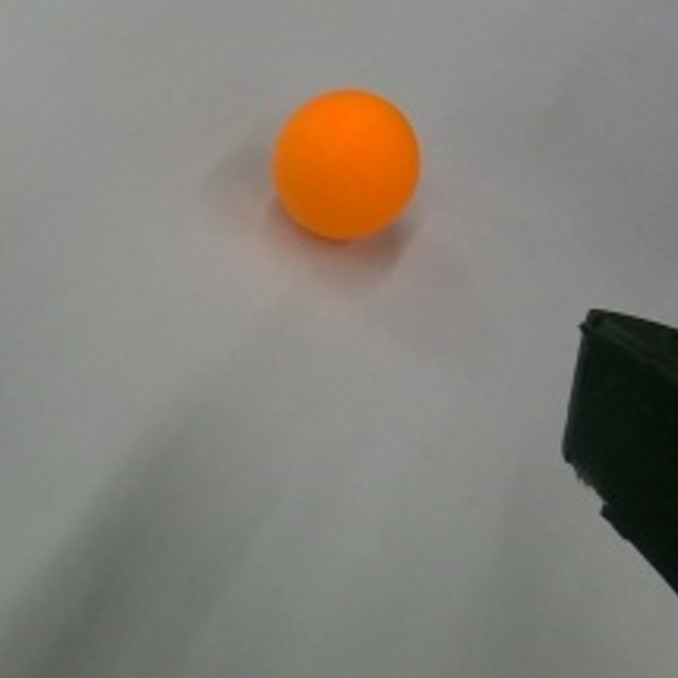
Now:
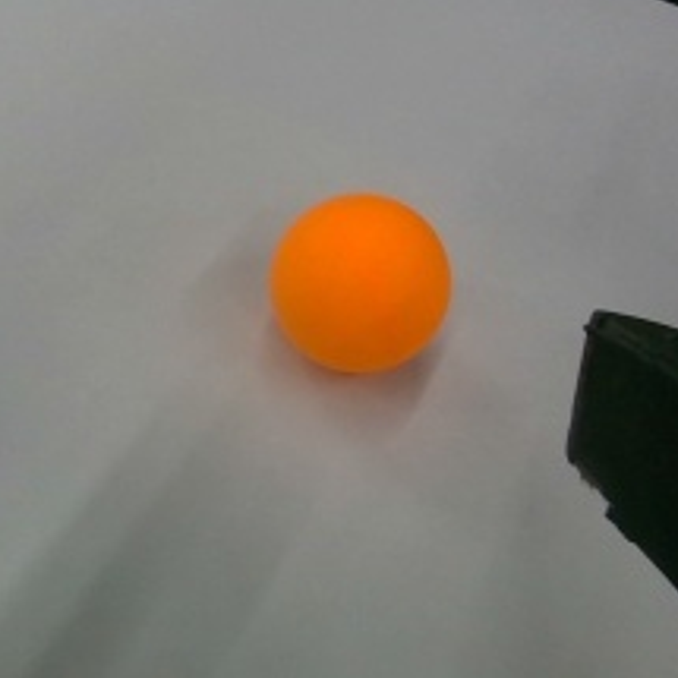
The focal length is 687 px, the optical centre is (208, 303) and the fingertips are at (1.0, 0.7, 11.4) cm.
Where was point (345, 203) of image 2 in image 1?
[336, 98]
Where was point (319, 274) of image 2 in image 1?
[315, 151]
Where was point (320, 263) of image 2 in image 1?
[315, 142]
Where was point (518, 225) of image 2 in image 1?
[484, 139]
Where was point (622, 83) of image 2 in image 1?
[577, 33]
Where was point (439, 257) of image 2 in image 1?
[413, 144]
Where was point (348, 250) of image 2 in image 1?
[338, 131]
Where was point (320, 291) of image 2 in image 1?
[315, 165]
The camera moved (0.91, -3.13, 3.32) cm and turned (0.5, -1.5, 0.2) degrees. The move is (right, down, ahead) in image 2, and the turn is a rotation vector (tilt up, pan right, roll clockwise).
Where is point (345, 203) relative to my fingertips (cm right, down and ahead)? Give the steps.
Same point in image 1: (336, 98)
Lens distortion: small
With the camera's turn undone = (336, 98) rotated by (-0.5, 1.5, -0.2) degrees = (354, 103)
Disparity in y = 103 - 203 = -100 px
Pixels from centre = 103 - 303 = -200 px
Depth = (focal length * move down - pixels from centre * move ahead) / disparity = (687 * (-3.13) - (-200) * 3.32) / (-100) = (-2150.31 - (-664)) / (-100) = -1486.31 / (-100) = 14.9 cm
Right of the camera = (x - centre x) * depth / focal length = (345 - 208) * 14.9 / 687 = 3.0 cm
Down from the camera = (y - centre y) * depth / focal length = (203 - 303) * 14.9 / 687 = -2.2 cm
From the fingertips = (right, down, depth) - fingertips = (3.0, -2.2, 14.9) - (1.0, 0.7, 11.4) = (2.0, -2.9, 3.5) cm
Between the fingers? no
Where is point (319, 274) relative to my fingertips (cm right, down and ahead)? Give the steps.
Same point in image 1: (315, 151)
Lens distortion: small
With the camera's turn undone = (315, 151) rotated by (-0.5, 1.5, -0.2) degrees = (333, 156)
Disparity in y = 156 - 274 = -118 px
Pixels from centre = 156 - 303 = -147 px
Depth = (focal length * move down - pixels from centre * move ahead) / disparity = (687 * (-3.13) - (-147) * 3.32) / (-118) = (-2150.31 - (-488.04)) / (-118) = -1662.27 / (-118) = 14.1 cm
Right of the camera = (x - centre x) * depth / focal length = (319 - 208) * 14.1 / 687 = 2.3 cm
Down from the camera = (y - centre y) * depth / focal length = (274 - 303) * 14.1 / 687 = -0.6 cm
From the fingertips = (right, down, depth) - fingertips = (2.3, -0.6, 14.1) - (1.0, 0.7, 11.4) = (1.3, -1.3, 2.7) cm
Between the fingers? no
